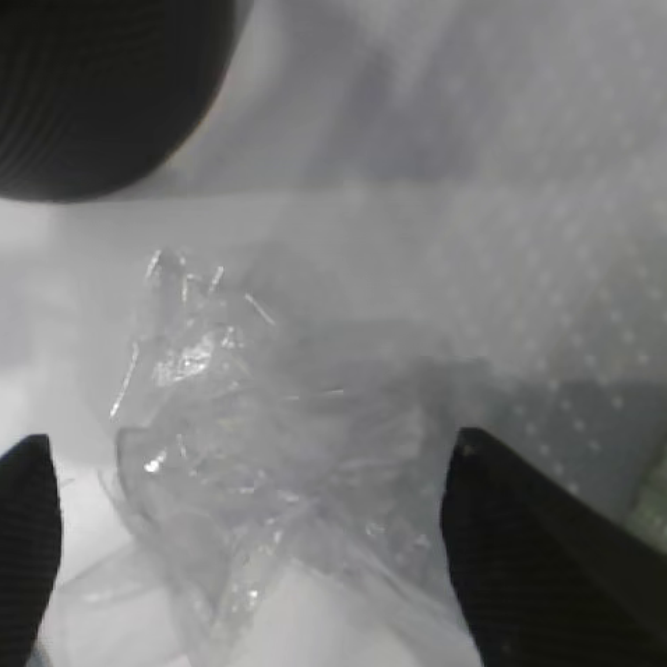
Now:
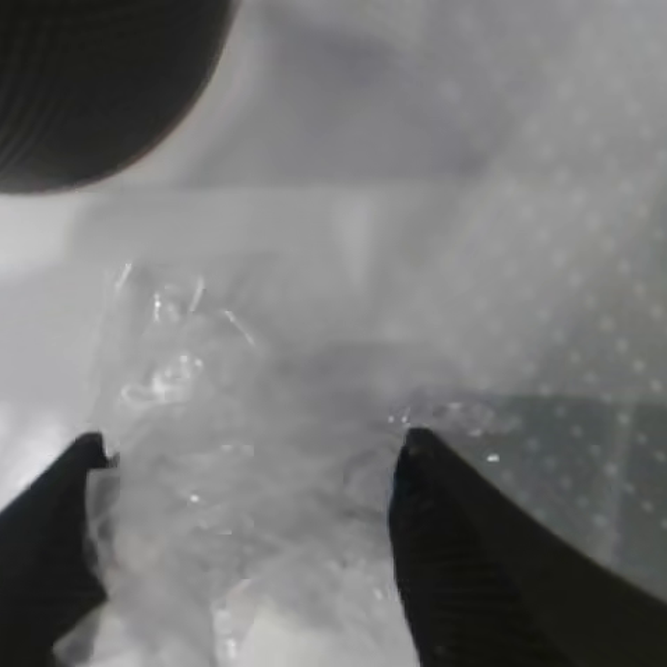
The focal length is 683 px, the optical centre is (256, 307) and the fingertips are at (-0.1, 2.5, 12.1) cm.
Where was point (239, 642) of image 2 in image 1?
[261, 593]
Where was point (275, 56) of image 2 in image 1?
[283, 60]
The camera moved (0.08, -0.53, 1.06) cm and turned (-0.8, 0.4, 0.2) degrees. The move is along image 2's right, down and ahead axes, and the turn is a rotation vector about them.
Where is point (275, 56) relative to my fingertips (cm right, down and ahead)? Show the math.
Same point in image 1: (283, 60)
Lens distortion: small
Corrected for the turn = (283, 60) rotated by (0.8, -0.4, -0.2) degrees = (277, 49)
Parallax in y = 49 - 56 = -7 px, too small to triangulate
Estimated depth: about 12.5 cm
Right of the camera = (x - centre x) * depth / focal length = (275 - 256) * 12.5 / 683 = 0.3 cm
Down from the camera = (y - centre y) * depth / focal length = (56 - 307) * 12.5 / 683 = -4.6 cm
Offset = (right, down, depth) - fingertips = (0.3, -4.6, 12.5) - (-0.1, 2.5, 12.1) = (0.4, -7.1, 0.4) cm
Between the fingers? no
